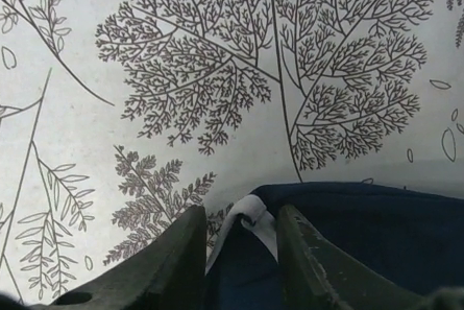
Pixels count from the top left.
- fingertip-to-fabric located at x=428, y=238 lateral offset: right: 6.4 cm
